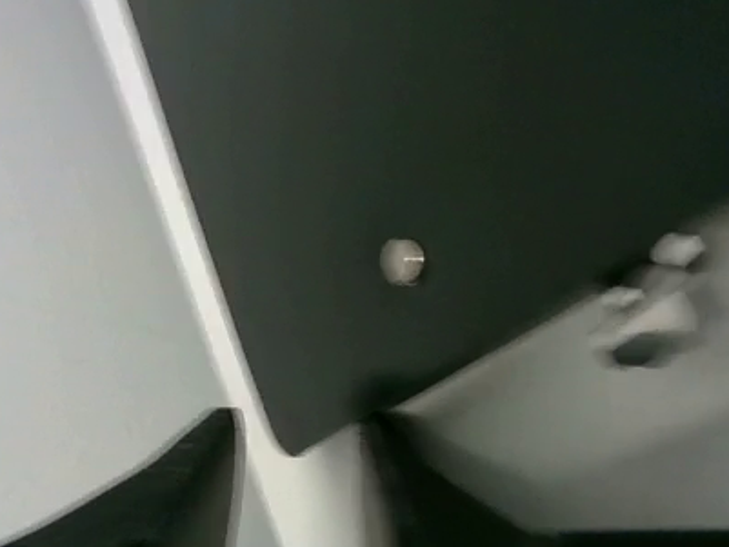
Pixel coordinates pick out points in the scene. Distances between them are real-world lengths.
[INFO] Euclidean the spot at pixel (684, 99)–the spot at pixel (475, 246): 4.0 cm.
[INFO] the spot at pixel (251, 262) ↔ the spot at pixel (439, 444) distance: 7.4 cm.
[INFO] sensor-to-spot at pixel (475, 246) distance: 12.0 cm.
